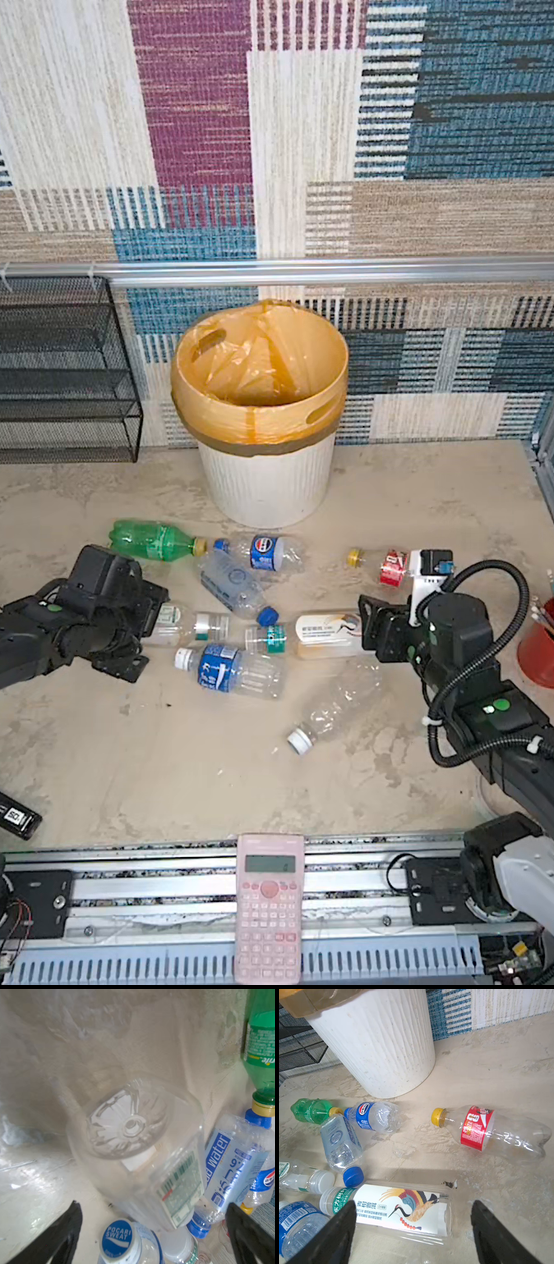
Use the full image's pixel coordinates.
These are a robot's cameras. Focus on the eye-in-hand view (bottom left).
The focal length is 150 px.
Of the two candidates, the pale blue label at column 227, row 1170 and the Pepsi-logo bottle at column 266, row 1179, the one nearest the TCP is the pale blue label.
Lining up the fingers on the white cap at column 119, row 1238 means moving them three centimetres left and four centimetres down.
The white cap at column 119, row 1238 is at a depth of twelve centimetres.
